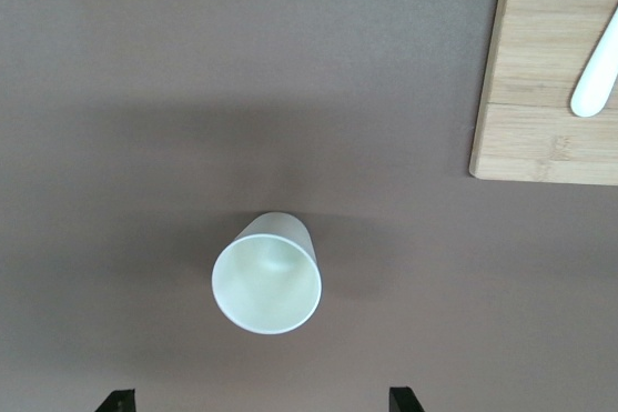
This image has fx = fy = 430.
gripper close to the wooden cutting board at [553, 14]: should it move right or left to line up?
right
Is the cup at [270, 255] more than 5 centimetres off-axis relative to the gripper? Return a boolean.
False
Picture-wise, does getting the cup at [270, 255] to the wooden cutting board at [553, 14] require moving it down or up?
up
